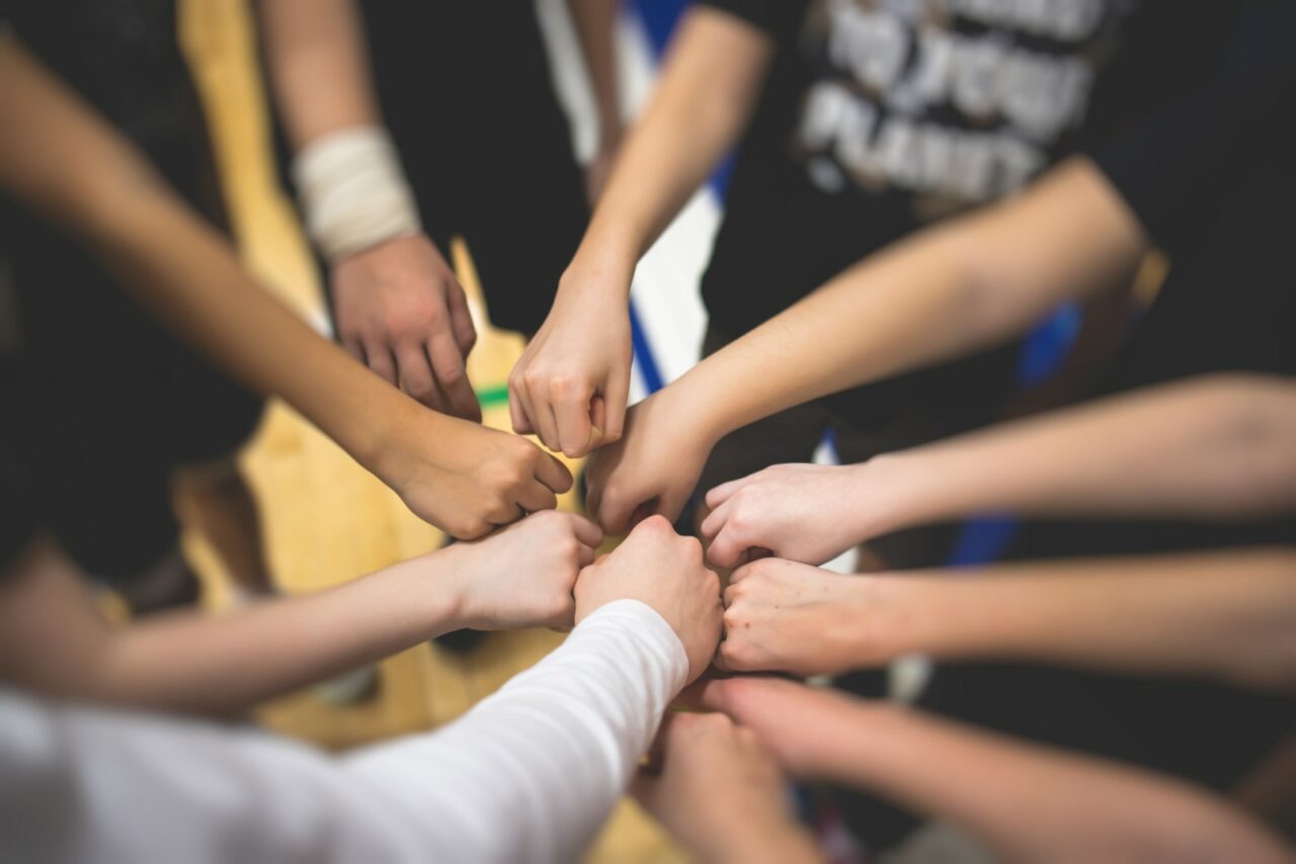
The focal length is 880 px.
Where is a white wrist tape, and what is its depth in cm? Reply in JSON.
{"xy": [354, 192], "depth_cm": 51.0}
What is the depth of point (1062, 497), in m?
0.39
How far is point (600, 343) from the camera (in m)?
0.53
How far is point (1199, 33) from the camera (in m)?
0.42
